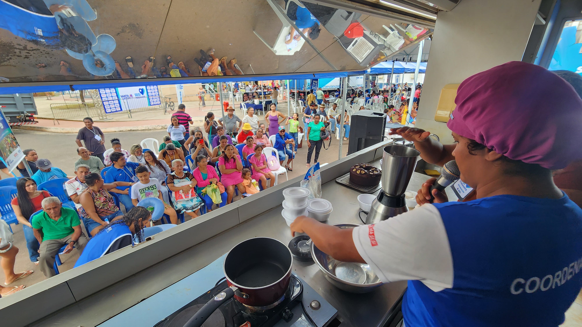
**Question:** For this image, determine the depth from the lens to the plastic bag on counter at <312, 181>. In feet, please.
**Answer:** ~4.8 feet

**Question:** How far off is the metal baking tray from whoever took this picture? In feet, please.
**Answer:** ~5.5 feet

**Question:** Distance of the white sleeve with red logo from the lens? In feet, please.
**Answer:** ~2.1 feet

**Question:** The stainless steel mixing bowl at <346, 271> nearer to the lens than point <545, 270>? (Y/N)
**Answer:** N

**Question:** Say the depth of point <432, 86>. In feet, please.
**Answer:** ~7.5 feet

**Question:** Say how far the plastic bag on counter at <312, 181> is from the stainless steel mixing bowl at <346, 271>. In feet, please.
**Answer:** ~1.6 feet

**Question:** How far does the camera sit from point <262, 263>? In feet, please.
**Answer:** ~3.3 feet

